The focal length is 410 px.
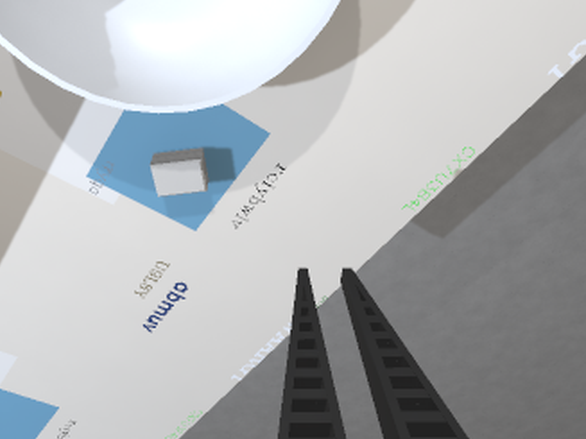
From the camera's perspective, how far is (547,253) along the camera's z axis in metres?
1.534

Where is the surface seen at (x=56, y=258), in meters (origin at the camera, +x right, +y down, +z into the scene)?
(-0.157, 0.026, 0.257)

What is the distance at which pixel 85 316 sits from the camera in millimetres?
290

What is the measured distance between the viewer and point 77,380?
1.087ft

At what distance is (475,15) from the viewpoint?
0.677ft

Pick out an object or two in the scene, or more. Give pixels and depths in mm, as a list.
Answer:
- block (180,172): 215 mm

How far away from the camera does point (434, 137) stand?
24.4cm

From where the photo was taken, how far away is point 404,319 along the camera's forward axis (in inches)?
64.81

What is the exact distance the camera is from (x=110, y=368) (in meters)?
0.327

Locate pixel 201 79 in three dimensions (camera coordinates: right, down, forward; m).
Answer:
(-0.042, -0.063, 0.175)

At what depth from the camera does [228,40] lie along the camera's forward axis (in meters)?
0.178
